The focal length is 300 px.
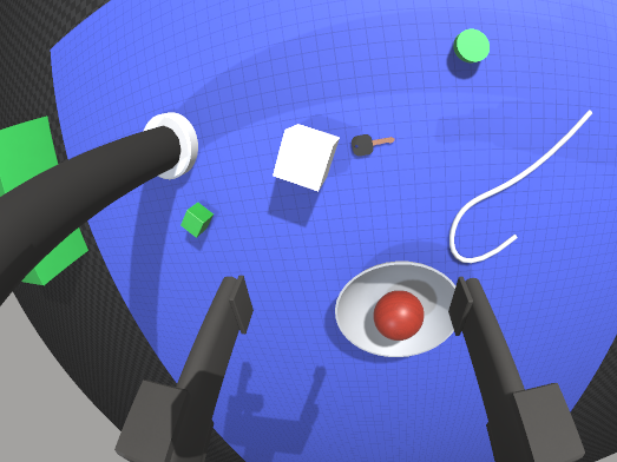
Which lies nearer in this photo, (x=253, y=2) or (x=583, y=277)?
(x=253, y=2)

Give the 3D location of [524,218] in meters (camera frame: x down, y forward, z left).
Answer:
(-0.015, 0.318, -0.274)

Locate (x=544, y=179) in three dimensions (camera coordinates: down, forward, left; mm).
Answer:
(-64, 290, -288)

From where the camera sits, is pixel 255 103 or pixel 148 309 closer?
pixel 255 103

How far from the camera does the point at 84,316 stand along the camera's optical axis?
2.069 metres

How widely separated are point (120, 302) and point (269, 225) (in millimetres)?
1915

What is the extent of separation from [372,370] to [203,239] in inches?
14.20

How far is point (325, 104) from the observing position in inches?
12.58

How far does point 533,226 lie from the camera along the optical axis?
1.046 feet

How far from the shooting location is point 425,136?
309mm

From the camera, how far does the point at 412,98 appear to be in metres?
0.294

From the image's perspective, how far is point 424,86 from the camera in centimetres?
28.5

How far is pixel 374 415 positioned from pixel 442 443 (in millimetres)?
250

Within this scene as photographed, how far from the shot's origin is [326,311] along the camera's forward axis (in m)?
0.451

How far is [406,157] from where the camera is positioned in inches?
12.78

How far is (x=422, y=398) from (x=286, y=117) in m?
0.559
